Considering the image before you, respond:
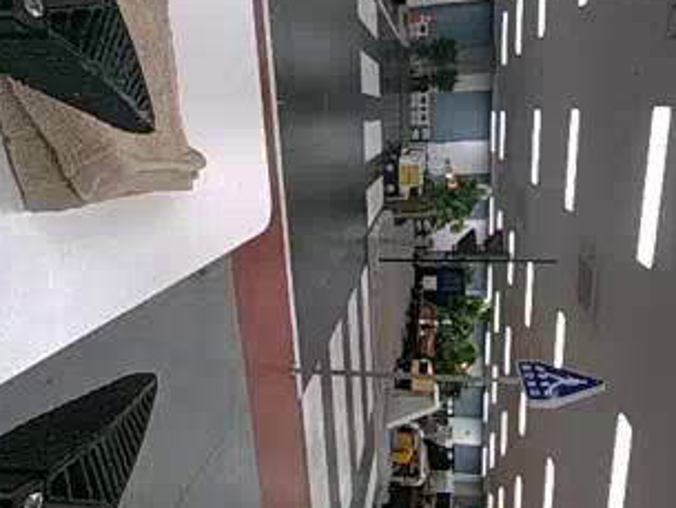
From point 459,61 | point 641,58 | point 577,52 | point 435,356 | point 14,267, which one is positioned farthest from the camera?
point 459,61

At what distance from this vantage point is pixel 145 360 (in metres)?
1.718

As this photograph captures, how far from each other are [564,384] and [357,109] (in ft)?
14.180

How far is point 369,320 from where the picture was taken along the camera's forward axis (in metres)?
6.784

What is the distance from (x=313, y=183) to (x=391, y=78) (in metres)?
6.769

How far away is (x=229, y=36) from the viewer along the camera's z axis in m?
0.528

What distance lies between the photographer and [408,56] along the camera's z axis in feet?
45.012

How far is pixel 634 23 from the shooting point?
161.80 inches

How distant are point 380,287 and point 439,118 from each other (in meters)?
8.619

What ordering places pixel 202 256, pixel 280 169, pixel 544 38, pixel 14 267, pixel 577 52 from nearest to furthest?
pixel 14 267, pixel 202 256, pixel 280 169, pixel 577 52, pixel 544 38

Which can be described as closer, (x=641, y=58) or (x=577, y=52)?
(x=641, y=58)

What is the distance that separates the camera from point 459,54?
45.131 ft

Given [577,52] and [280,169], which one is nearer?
[280,169]

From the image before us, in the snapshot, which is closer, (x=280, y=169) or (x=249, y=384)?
(x=249, y=384)

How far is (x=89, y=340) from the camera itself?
1440 mm

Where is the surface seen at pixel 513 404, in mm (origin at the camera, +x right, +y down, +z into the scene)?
(3868, 3331, 10545)

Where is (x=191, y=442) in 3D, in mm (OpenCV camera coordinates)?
(-621, 801, 2053)

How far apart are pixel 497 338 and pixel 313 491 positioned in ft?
33.114

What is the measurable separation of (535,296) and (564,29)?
430.4 centimetres

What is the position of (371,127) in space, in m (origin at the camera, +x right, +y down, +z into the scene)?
(0.503, -1.906, 7.241)

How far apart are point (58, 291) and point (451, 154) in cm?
1503.8

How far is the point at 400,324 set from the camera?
1045.0 centimetres

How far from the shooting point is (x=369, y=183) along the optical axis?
706.2 cm
